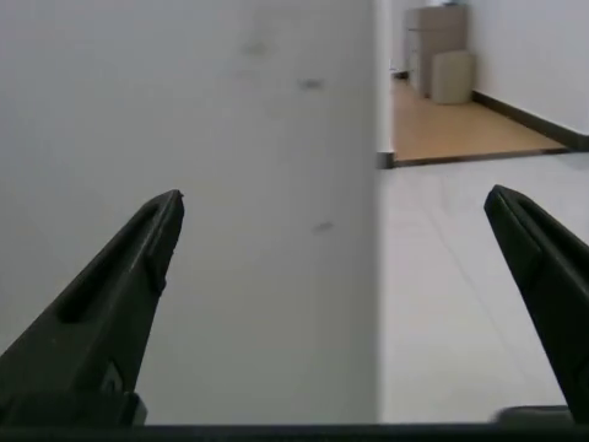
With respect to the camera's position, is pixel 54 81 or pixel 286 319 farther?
pixel 286 319

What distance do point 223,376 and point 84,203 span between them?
0.243m

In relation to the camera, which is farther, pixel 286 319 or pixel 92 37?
pixel 286 319

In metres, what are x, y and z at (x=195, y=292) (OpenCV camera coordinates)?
(-0.101, 0.074, 0.415)

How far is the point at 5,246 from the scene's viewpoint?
1.236ft

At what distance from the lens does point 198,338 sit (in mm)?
437

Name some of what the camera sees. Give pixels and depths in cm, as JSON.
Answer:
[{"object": "white panel", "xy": [163, 124], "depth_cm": 35.2}]

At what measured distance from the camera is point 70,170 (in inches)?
14.07

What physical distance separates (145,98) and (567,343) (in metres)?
0.343

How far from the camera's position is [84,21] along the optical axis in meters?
0.320

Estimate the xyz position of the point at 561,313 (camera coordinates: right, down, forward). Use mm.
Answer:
(62, 22, 90)

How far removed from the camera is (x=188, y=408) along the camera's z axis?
18.73 inches

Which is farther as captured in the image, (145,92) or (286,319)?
(286,319)

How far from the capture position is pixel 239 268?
1.341 feet

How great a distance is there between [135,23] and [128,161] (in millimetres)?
112

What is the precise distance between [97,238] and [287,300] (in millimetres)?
197

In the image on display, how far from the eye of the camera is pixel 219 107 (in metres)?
0.351

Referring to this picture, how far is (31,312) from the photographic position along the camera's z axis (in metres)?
0.404
